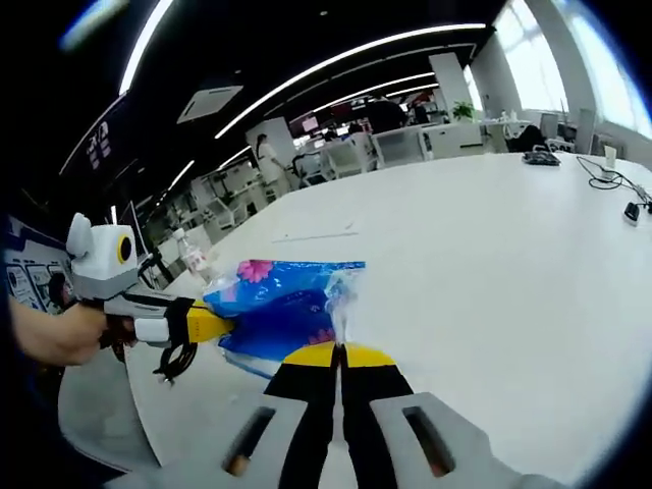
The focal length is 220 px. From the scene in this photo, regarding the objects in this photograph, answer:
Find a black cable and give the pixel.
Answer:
(178, 361)

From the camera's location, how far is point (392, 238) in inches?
15.46

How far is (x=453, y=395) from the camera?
0.132 metres

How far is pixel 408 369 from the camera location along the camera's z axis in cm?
17.6

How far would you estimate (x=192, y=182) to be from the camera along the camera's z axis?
458.4 centimetres

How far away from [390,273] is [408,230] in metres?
0.126

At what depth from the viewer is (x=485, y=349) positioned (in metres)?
0.153

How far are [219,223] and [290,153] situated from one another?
9.444ft

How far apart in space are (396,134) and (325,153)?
1528 mm

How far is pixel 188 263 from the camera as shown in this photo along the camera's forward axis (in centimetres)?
43.2

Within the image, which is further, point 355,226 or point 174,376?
point 355,226

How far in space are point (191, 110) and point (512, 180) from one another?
384.8 centimetres

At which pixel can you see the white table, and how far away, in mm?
(489, 265), 239 mm

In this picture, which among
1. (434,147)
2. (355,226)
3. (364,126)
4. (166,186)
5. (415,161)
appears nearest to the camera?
(355,226)

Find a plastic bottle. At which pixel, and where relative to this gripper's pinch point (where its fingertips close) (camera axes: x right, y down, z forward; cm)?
[194, 260], offset (-35.4, -2.8, 31.0)

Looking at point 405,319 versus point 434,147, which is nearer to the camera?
point 405,319

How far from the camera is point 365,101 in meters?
2.744

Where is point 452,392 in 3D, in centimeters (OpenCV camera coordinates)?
(10.1, 12.5, 13.5)

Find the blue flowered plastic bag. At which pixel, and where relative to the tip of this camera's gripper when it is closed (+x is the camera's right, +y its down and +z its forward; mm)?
(280, 306), offset (-52, -13, 24)

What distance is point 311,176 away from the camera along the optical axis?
3.164 metres

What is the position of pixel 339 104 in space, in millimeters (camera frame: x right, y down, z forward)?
(56, -2284, 2845)
